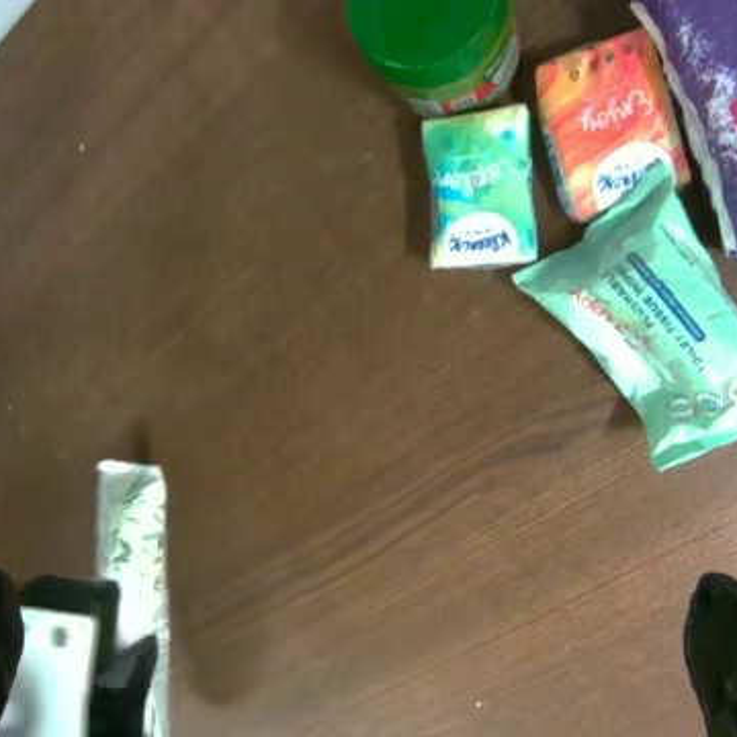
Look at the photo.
For someone opposite the camera, to bring the green-lidded jar closer to the packet located at <709, 381>, should I say move it to your right or left?
Answer:
left
In a left-right mirrored copy of this photo, which side shows the packet located at <709, 381>, left or right?
Answer:
left
If the picture were mirrored top-to-bottom, would the packet located at <709, 381> then sit nearer the bottom edge than the green-lidded jar?
Answer:
no
If this photo were rotated 180 degrees, which would then sit nearer the top edge, the green-lidded jar or the packet located at <709, 381>?
Answer:
the packet
